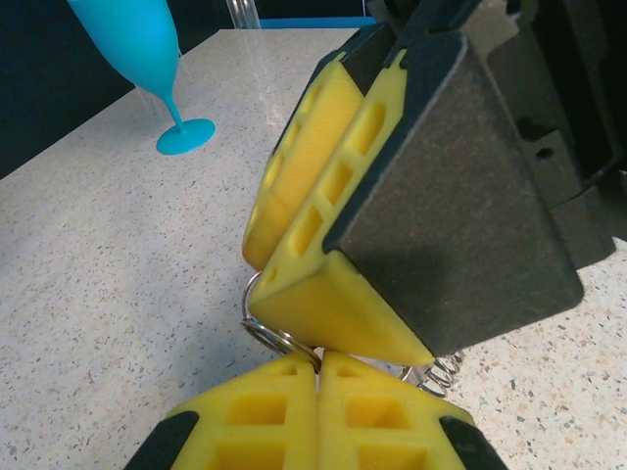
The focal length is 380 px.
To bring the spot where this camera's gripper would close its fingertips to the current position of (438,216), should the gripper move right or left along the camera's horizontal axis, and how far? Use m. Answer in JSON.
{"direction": "right", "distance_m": 0.019}

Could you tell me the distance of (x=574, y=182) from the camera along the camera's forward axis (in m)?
0.07

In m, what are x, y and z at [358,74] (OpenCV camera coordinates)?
(0.012, -0.042, 0.100)

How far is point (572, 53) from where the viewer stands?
0.201 ft

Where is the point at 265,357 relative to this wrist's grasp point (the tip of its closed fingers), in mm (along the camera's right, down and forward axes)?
(-32, 45, 152)

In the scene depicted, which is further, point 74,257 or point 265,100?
point 265,100

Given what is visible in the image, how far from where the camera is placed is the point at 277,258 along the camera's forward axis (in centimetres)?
8.4

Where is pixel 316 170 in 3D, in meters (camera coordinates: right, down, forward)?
(0.001, -0.018, 0.106)

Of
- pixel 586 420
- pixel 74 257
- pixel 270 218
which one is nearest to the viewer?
pixel 270 218

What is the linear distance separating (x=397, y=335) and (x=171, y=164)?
0.41 metres

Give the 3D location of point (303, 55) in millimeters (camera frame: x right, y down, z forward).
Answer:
(-15, -268, 567)

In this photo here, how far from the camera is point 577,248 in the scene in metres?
0.08

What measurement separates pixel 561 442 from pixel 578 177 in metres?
0.17

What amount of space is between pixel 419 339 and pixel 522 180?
0.03 meters

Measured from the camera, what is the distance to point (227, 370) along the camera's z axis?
0.803 ft

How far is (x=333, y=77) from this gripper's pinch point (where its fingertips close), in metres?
0.08

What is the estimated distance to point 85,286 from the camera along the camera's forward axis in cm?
32.2

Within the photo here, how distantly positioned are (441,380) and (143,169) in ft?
1.24

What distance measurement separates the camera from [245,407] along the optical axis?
0.238 feet

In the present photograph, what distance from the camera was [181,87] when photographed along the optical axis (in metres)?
0.57

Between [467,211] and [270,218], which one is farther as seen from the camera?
[270,218]

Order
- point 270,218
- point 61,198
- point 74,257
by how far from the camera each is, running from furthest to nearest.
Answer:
point 61,198 → point 74,257 → point 270,218

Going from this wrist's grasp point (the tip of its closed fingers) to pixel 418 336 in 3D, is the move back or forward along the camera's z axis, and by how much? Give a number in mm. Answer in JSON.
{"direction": "back", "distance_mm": 21}

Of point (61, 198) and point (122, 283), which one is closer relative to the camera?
point (122, 283)

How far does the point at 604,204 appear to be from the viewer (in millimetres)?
77

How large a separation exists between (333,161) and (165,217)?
0.32 m

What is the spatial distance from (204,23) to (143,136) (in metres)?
0.34
